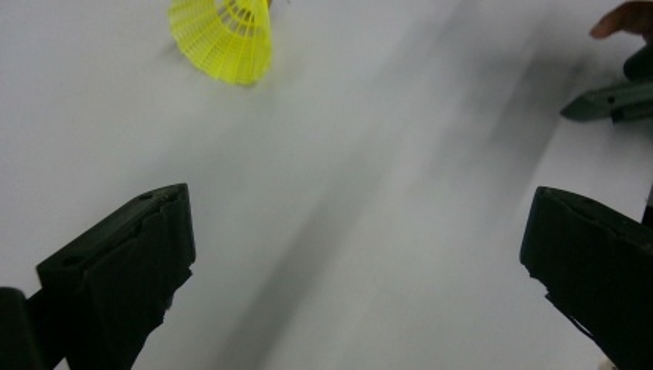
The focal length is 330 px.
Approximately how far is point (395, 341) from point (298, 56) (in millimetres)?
201

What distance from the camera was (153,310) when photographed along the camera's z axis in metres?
0.07

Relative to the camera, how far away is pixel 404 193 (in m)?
0.23

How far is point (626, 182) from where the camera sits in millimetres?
248

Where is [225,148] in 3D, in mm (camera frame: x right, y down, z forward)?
(-65, -23, 217)

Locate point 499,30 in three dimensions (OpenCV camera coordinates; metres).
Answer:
(0.142, -0.126, 0.269)

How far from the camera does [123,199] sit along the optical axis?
0.20 m

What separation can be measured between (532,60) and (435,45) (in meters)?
0.08

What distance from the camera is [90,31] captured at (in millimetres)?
225

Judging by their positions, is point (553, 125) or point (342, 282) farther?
point (553, 125)

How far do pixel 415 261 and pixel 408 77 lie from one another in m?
0.13

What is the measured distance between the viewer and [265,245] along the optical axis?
205 mm

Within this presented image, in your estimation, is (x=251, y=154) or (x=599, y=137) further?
(x=599, y=137)

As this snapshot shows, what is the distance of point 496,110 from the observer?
25.0 centimetres

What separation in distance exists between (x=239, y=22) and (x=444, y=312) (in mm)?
238

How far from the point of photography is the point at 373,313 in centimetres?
20.3

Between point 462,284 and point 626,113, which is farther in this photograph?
point 462,284

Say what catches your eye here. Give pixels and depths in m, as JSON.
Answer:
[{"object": "shuttlecock", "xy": [224, 39], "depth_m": 0.229}]
